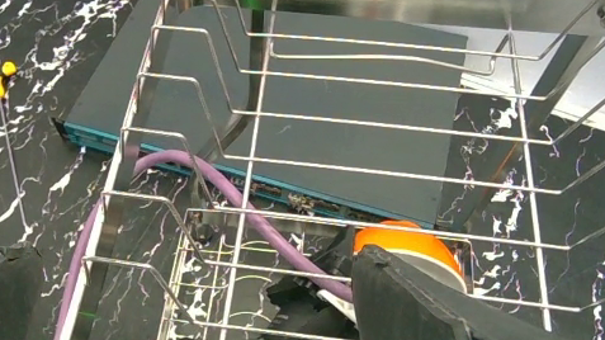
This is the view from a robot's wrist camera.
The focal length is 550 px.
The lateral move that lines the hand up with the rack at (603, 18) is 8.2 inches right.
The gripper's remaining advance to be level with the rack is 6.5 inches.
